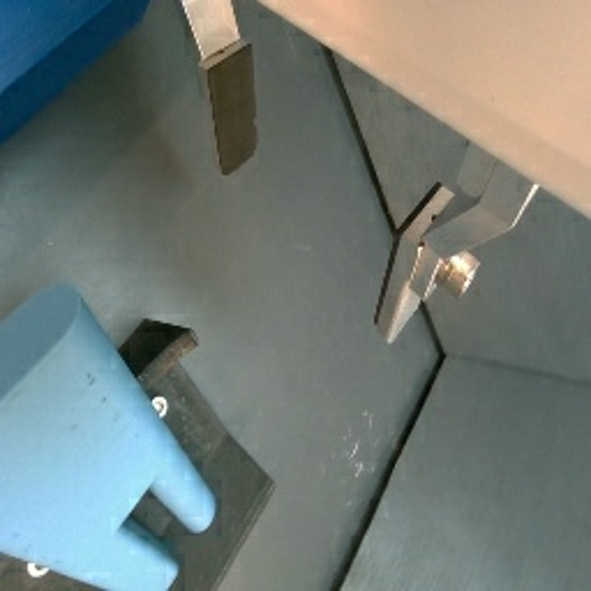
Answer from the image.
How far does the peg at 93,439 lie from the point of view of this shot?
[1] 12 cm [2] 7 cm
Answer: 1
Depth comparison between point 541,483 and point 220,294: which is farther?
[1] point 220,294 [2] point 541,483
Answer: 2
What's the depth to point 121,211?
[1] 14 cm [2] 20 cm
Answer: 2
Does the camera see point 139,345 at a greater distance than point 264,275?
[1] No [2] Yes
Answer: 1
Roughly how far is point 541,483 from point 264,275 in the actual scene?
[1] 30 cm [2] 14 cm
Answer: 1
